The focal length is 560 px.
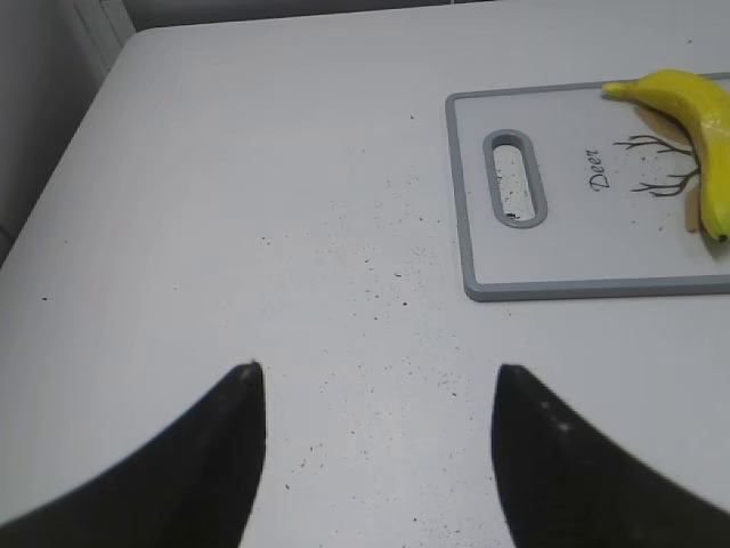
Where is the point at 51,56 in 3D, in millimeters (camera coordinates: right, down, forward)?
(-330, -209, 589)

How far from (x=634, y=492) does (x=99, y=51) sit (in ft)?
2.451

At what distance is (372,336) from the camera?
379mm

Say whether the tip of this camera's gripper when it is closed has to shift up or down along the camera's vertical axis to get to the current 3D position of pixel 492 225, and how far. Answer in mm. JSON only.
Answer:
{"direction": "up", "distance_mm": 56}

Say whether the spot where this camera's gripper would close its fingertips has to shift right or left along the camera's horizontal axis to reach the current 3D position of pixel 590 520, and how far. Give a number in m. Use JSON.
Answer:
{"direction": "right", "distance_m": 0.027}

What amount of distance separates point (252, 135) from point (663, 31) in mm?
414

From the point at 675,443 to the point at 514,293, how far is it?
0.413 feet

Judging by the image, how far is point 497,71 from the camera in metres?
0.544

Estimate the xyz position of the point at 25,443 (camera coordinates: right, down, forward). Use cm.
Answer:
(-21.6, 11.8, 35.6)

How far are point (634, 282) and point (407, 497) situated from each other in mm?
205

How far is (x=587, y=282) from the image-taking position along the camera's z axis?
0.380m

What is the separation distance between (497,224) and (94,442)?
1.018 feet

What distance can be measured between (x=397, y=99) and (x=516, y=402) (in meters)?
0.463

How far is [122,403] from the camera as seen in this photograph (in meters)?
0.367

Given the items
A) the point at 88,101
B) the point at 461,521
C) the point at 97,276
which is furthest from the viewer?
the point at 88,101

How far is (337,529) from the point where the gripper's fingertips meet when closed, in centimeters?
22.2

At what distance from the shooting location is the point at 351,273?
0.413 m

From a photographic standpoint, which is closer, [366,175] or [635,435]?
[635,435]

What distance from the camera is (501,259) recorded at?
1.314 feet

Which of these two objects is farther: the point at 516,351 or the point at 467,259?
the point at 467,259

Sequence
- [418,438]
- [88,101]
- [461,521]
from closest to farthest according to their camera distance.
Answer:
[461,521] → [418,438] → [88,101]

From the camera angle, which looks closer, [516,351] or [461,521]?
[461,521]

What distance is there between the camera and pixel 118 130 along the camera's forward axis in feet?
1.794

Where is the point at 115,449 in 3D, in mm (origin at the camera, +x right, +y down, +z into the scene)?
(-156, 118, 348)

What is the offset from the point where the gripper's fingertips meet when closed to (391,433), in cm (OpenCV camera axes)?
(1.2, 7.3, 21.8)

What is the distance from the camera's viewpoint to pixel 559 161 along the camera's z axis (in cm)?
45.4

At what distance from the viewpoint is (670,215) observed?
16.07 inches
